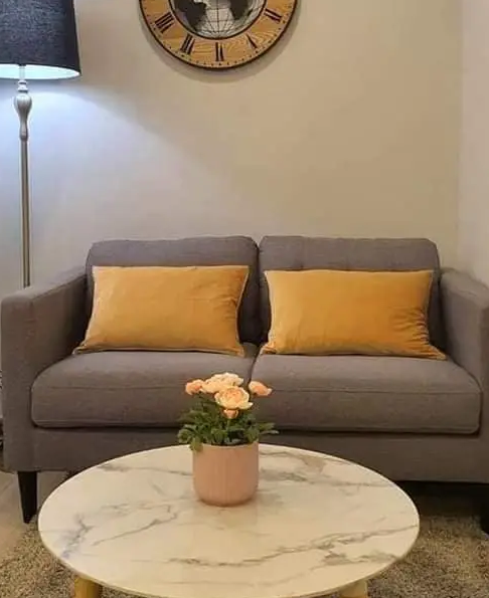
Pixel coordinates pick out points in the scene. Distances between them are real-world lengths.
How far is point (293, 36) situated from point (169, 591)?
2417mm

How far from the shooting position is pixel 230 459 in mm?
1756

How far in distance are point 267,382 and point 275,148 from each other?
1205mm

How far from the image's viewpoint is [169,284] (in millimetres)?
2877

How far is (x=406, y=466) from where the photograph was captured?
2.49 metres

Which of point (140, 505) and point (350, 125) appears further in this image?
point (350, 125)

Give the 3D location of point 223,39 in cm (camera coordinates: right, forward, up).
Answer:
(-8, 329, 103)

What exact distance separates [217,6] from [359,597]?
2.41 metres

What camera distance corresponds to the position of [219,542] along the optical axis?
163cm

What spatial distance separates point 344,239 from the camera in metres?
3.11

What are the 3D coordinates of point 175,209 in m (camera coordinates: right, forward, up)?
(-0.28, 3.40, 0.37)

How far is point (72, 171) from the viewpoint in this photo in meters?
3.40

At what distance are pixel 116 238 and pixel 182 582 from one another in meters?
2.12

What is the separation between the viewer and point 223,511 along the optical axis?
1766 mm

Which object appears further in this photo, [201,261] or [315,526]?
[201,261]

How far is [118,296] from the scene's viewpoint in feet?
9.35

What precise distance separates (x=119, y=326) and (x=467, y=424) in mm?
1145

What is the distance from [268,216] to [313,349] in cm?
81

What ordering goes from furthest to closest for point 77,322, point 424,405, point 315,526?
point 77,322, point 424,405, point 315,526

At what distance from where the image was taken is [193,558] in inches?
61.6

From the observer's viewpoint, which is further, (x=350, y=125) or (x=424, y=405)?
(x=350, y=125)

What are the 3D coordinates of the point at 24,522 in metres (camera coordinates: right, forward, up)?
(-0.69, 2.61, -0.70)

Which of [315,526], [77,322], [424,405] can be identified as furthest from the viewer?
[77,322]
